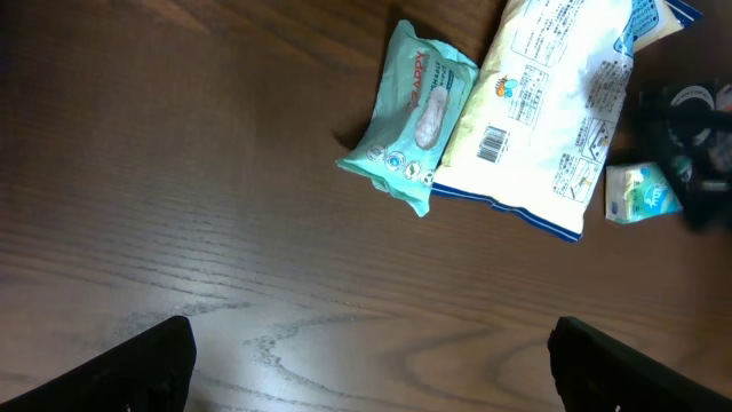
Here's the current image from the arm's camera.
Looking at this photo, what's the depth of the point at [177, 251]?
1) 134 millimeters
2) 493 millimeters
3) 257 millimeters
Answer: 3)
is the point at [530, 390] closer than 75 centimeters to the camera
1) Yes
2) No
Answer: 1)
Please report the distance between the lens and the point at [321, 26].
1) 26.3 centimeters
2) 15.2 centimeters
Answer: 1)
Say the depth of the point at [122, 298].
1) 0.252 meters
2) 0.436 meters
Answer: 1)
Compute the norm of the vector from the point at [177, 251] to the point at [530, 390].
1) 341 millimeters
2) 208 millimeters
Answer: 1)
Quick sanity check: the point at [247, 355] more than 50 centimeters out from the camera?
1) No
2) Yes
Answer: 1)
